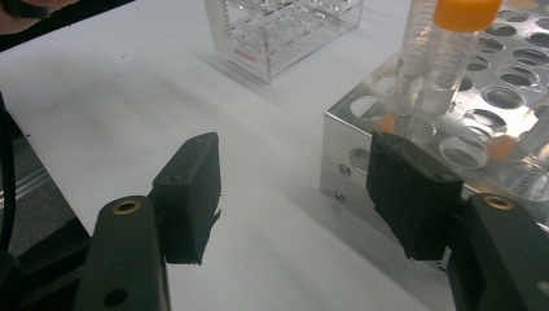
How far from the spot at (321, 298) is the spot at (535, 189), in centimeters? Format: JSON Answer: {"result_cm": 11.1}
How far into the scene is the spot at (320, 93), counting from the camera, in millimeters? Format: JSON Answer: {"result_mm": 271}
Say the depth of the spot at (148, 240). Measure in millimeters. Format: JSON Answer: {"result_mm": 59}
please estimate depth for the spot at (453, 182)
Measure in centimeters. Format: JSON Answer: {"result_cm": 7.1}
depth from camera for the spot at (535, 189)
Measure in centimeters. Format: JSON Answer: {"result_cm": 10.8}
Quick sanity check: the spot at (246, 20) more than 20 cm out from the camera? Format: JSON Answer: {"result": true}
